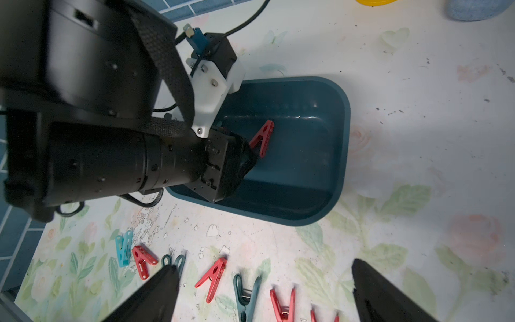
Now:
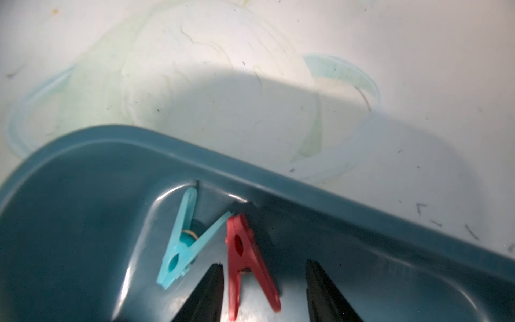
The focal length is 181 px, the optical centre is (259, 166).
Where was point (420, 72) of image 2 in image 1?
[298, 57]
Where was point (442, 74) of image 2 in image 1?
[306, 55]
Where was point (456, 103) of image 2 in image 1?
[312, 62]
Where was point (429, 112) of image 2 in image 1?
[303, 68]
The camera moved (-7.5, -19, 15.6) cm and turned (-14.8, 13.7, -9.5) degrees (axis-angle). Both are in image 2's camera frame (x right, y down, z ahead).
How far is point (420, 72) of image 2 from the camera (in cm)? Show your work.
In image 1: (298, 57)
Lens distortion: small, but non-square pixels can throw off triangulation
Depth ~ 12.0 cm
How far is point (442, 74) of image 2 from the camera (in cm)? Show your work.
In image 1: (306, 55)
Lens distortion: small, but non-square pixels can throw off triangulation
Depth ~ 11.9 cm
